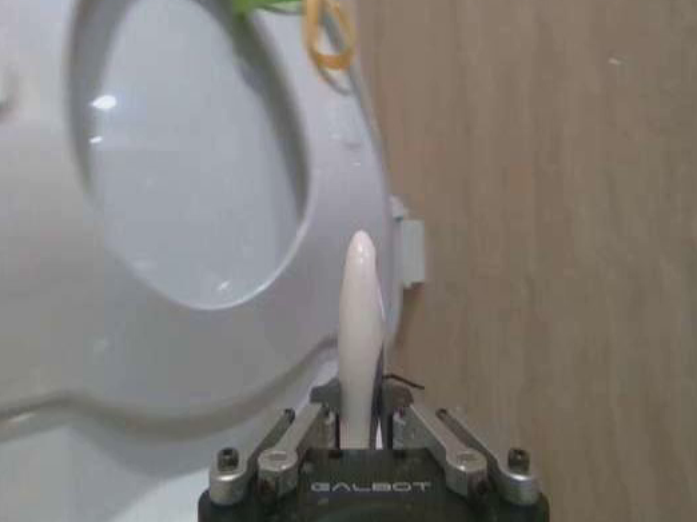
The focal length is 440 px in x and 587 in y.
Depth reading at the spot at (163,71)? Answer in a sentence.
I'd estimate 42.6 cm.
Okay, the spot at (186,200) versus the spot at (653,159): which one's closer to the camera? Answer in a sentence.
It looks like the spot at (186,200) is nearer.
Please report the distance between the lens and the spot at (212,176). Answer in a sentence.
I'd estimate 43.5 cm.
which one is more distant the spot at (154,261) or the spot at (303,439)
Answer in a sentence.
The more distant is the spot at (154,261).
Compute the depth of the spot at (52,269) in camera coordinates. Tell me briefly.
Looks like 28.6 cm.
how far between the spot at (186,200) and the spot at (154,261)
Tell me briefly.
Straight line: 5.6 cm.
